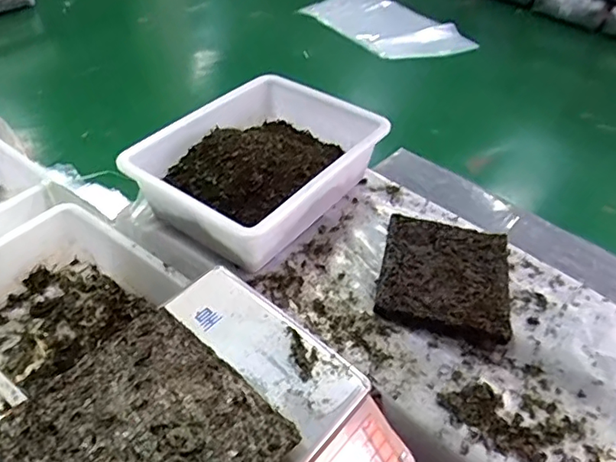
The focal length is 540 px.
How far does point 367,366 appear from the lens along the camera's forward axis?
27.10 inches

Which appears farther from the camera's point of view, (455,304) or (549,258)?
(549,258)

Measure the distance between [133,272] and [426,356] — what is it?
48.3cm

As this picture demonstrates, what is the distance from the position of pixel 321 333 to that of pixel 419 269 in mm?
171

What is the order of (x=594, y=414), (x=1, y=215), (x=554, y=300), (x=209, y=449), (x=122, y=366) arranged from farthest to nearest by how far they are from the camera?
(x=1, y=215) → (x=554, y=300) → (x=594, y=414) → (x=122, y=366) → (x=209, y=449)

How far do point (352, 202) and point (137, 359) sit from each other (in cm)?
48.3

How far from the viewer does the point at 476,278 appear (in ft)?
2.515

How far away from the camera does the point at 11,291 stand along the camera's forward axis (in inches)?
35.01

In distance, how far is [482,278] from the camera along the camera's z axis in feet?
2.512

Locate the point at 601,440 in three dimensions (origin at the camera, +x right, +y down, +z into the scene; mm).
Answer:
(349, 250, 640)

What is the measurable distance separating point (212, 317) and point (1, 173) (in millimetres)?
700

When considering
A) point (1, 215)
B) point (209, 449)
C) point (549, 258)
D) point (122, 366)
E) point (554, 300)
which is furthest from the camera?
point (549, 258)

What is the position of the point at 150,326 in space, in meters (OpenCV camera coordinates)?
(-0.157, 0.096, 0.538)

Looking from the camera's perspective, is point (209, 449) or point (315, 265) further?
point (315, 265)

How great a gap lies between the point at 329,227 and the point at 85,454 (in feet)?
1.641

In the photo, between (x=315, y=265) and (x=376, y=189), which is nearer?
(x=315, y=265)

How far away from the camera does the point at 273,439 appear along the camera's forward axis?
47.2cm

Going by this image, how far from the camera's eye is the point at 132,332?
532 millimetres

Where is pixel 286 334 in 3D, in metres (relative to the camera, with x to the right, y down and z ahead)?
(-0.023, 0.111, 0.578)

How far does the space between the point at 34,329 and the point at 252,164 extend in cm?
43.8

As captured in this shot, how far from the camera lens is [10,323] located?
869 mm

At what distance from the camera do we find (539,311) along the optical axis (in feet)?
2.478

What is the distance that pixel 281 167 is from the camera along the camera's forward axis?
827 mm
